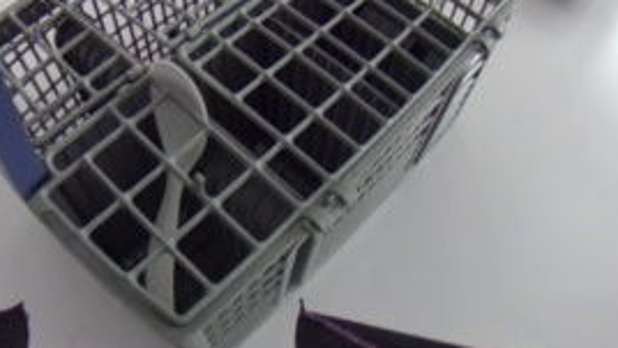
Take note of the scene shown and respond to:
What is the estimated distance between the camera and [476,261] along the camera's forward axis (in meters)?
0.278

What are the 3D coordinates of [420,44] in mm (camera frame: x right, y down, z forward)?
(44, -48, 192)

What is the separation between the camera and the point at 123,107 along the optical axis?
0.159 meters

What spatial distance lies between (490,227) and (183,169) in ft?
0.652

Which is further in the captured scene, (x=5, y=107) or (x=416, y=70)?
(x=416, y=70)

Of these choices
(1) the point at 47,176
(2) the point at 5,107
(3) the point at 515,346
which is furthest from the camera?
(3) the point at 515,346

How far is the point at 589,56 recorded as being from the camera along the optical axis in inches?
14.39

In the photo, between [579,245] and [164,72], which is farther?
[579,245]

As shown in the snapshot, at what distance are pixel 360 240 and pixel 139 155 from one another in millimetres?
151

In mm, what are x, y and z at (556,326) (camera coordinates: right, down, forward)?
(144, 82, 265)

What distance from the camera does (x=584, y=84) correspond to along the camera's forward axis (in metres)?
0.351

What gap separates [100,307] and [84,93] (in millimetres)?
130

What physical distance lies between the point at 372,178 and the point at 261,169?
5.8cm

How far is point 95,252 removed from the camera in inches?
5.34

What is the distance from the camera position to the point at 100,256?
0.135 meters

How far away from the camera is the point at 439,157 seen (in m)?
0.306

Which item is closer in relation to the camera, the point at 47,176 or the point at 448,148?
the point at 47,176

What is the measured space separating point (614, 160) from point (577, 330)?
12.6cm

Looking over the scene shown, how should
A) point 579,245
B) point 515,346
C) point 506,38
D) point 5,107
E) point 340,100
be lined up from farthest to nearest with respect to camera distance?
point 506,38 > point 579,245 > point 515,346 > point 340,100 > point 5,107

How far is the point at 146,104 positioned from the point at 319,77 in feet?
0.191

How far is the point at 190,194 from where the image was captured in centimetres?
15.2

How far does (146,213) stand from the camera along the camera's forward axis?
15.0 cm

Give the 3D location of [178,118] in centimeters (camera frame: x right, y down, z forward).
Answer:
(-4.1, -1.8, 16.2)
